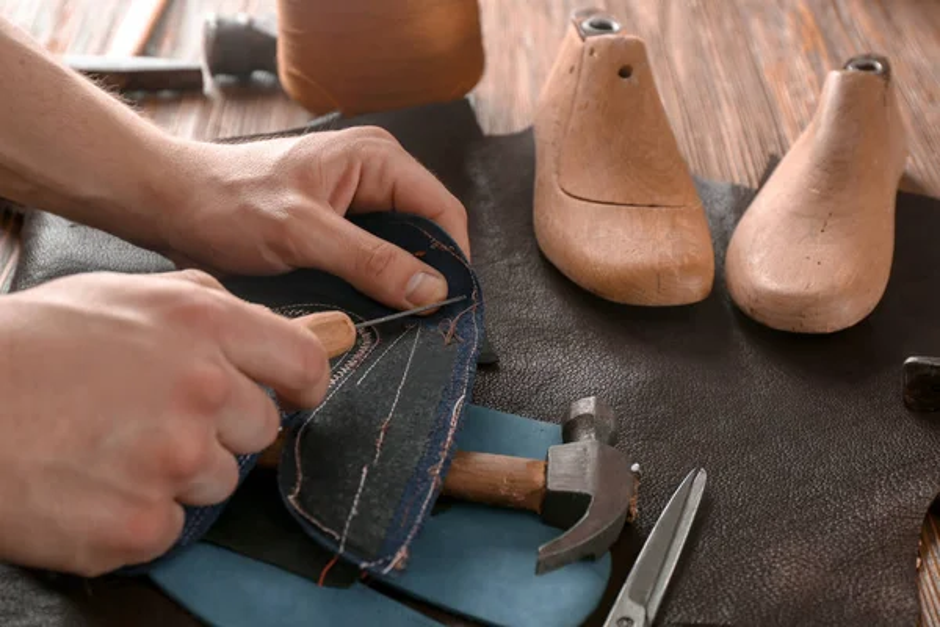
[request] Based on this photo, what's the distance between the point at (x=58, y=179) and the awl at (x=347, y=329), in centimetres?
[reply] 26.5
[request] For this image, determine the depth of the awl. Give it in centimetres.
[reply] 78.6
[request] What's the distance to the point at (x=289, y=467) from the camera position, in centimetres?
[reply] 77.3
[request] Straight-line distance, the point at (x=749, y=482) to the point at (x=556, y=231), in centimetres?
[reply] 26.6
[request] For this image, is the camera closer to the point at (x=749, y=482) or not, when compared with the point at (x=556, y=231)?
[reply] yes
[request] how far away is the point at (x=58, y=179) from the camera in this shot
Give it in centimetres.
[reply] 92.5
